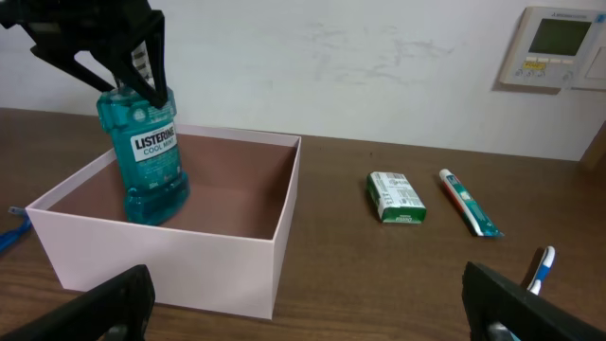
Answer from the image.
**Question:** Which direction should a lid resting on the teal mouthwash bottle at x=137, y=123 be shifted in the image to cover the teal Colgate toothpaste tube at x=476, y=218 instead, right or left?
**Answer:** Right.

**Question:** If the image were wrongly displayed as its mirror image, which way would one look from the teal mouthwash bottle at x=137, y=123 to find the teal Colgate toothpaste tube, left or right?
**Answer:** Left.

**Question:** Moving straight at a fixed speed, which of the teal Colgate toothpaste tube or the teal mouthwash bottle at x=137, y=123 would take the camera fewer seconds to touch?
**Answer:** The teal mouthwash bottle.

